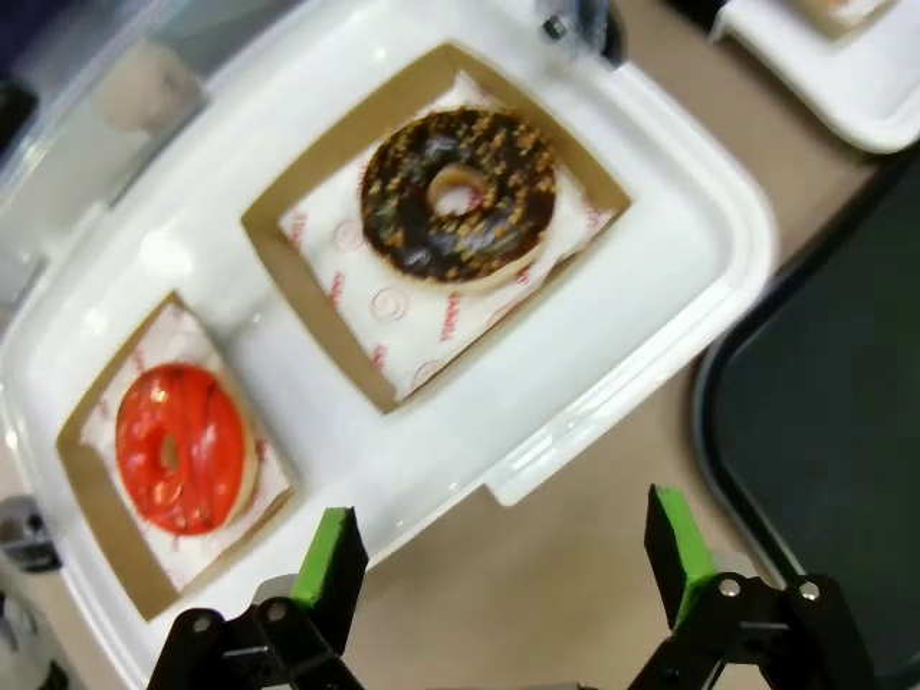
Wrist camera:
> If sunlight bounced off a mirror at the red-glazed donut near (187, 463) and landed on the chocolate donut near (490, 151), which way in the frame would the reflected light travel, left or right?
Right
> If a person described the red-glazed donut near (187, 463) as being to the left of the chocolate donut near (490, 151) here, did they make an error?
No
